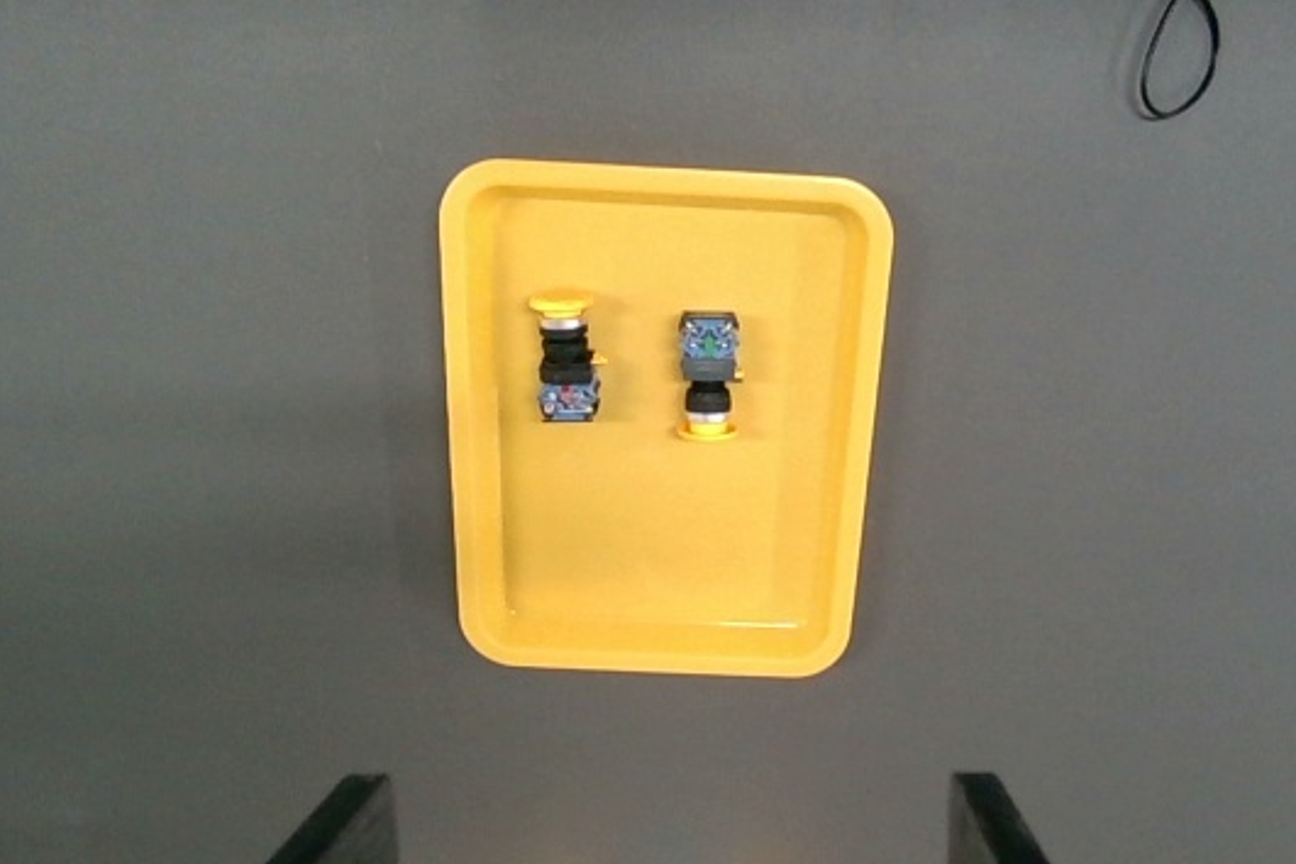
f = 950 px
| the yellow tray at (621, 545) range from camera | 65.3 centimetres. |
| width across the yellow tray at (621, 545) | 26.7 centimetres. |
